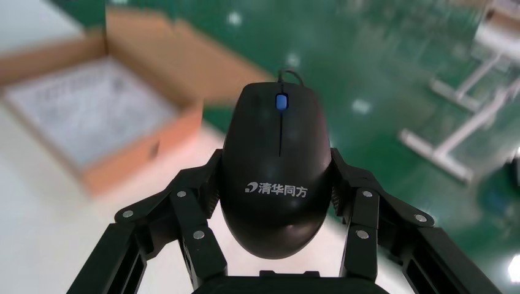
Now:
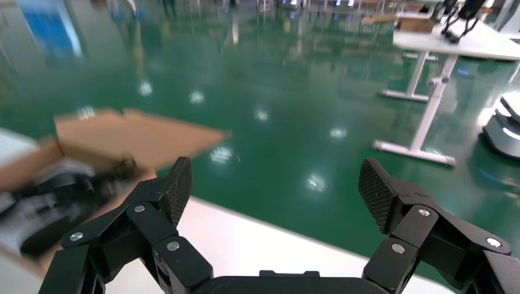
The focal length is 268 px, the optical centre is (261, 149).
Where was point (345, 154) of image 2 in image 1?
[365, 133]
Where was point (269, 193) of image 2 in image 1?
hidden
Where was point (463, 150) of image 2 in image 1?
[483, 171]
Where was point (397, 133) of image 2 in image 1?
[423, 129]
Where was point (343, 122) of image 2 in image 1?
[373, 98]
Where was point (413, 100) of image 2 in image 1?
[454, 101]
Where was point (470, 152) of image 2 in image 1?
[488, 175]
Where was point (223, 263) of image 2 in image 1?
hidden
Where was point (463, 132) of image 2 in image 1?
[489, 151]
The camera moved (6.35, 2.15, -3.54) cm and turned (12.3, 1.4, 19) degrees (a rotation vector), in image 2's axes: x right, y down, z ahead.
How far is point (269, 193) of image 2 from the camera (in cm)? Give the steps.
In image 1: hidden, so can't triangulate
Estimated depth: about 147.0 cm
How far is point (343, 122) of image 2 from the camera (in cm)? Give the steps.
In image 1: (373, 98)
Lens distortion: small
Corrected for the turn = (373, 98) rotated by (-12.3, -1.4, -19) degrees = (350, 124)
Shift in x = 350 - 343 = 7 px, too small to triangulate
Estimated depth: about 213.8 cm
